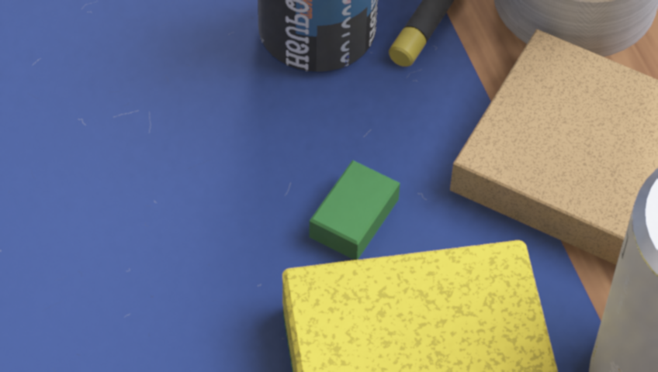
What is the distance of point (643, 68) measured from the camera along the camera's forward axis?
0.824m

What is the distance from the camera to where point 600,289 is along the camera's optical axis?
759 mm

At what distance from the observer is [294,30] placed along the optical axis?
0.794 metres

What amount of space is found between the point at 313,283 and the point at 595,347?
0.371 feet

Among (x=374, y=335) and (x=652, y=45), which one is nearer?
(x=374, y=335)

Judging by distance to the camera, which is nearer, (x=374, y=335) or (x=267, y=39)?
(x=374, y=335)

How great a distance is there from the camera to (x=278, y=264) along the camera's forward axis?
0.764 metres

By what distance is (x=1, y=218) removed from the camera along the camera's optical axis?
0.775m

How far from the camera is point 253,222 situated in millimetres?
776

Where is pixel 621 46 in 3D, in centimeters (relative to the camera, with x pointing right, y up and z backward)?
(13.1, 6.3, -82.6)

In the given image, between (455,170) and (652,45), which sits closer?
(455,170)

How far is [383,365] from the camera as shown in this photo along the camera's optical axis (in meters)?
0.703

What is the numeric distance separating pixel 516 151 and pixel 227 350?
0.148m

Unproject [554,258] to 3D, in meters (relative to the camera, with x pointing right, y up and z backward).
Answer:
(0.094, -0.030, -0.768)

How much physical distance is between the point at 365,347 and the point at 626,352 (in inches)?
3.95

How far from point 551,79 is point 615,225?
0.256ft

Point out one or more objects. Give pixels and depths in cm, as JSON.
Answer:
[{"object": "box", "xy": [564, 146], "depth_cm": 77.3}]

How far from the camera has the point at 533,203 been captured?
2.497 ft
